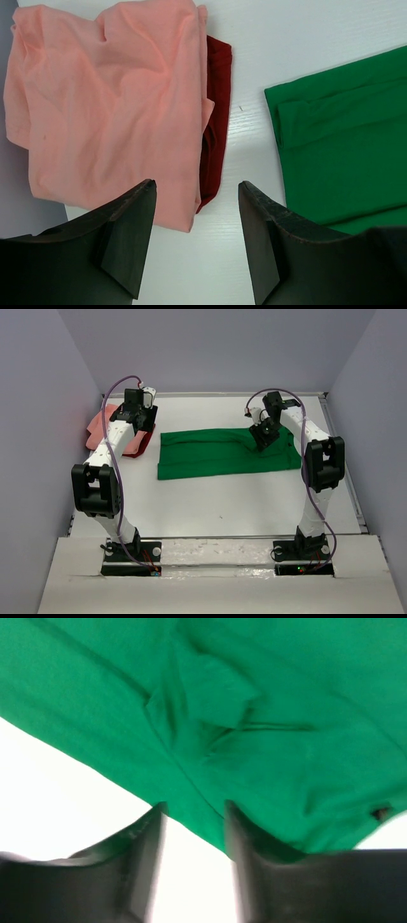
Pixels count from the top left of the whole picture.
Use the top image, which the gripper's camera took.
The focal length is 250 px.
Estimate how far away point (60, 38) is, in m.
0.271
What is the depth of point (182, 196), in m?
0.253
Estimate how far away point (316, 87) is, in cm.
26.1
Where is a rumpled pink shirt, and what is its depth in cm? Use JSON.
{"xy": [109, 102], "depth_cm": 28.3}
